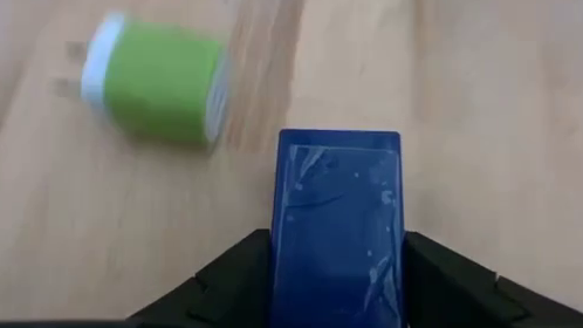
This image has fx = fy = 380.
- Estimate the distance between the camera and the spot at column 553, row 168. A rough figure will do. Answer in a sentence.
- The spot at column 553, row 168 appears at a camera distance of 12 centimeters.
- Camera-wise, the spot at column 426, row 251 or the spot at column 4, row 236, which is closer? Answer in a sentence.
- Of the spot at column 426, row 251 and the spot at column 4, row 236, the lower depth value goes to the spot at column 426, row 251.
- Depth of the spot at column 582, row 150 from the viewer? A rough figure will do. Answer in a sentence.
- From where the picture was taken, the spot at column 582, row 150 is about 13 centimeters away.
